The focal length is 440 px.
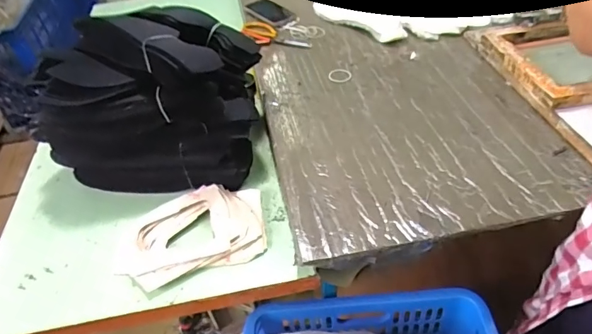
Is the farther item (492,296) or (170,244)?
(492,296)

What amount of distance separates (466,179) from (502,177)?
5.6cm

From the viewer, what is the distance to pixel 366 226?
0.66 metres

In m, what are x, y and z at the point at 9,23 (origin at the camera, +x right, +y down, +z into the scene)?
(-1.309, -0.656, 2.015)

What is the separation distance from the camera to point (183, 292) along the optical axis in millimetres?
657

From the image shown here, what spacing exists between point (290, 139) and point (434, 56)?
413mm

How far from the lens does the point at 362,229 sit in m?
0.65

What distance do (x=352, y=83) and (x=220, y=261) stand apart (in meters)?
0.46

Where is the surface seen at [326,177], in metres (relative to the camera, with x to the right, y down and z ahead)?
(0.051, 0.018, 0.739)

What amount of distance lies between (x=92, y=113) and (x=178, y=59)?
0.18 m

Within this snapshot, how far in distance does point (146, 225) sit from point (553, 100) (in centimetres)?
72.4

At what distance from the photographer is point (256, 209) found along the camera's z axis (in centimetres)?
74.0

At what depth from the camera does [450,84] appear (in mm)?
902

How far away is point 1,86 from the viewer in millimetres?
2002

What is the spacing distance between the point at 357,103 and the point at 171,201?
396 mm

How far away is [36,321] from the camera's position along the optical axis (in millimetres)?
644

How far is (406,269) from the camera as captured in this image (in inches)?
48.37

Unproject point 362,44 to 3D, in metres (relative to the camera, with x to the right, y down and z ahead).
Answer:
(0.155, -0.284, 1.033)

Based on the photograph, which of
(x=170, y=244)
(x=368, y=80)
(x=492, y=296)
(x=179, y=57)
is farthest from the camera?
(x=492, y=296)

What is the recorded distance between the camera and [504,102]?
2.777 ft

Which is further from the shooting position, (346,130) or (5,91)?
(5,91)

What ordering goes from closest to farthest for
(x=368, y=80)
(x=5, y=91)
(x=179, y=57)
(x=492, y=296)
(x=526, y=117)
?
(x=179, y=57)
(x=526, y=117)
(x=368, y=80)
(x=492, y=296)
(x=5, y=91)

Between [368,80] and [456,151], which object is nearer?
[456,151]
